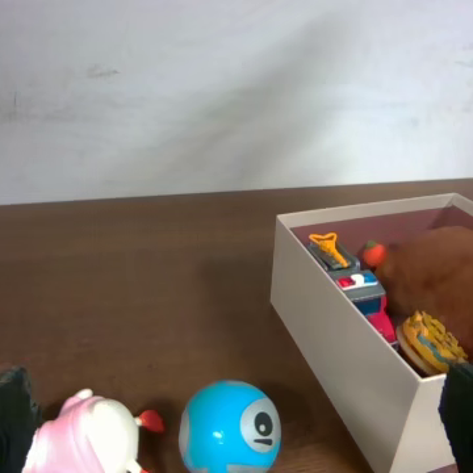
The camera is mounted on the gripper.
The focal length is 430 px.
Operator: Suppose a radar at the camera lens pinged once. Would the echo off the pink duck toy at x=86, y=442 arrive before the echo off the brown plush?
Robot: Yes.
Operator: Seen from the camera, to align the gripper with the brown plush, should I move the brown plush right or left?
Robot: Left.
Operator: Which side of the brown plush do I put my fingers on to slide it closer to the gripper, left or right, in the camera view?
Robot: Right.
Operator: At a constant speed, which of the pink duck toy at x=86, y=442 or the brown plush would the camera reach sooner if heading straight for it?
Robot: The pink duck toy.
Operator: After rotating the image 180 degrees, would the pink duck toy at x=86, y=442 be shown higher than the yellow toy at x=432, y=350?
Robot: Yes.
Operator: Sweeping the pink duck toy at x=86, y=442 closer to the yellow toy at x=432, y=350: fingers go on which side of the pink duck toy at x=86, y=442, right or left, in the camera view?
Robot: Left.
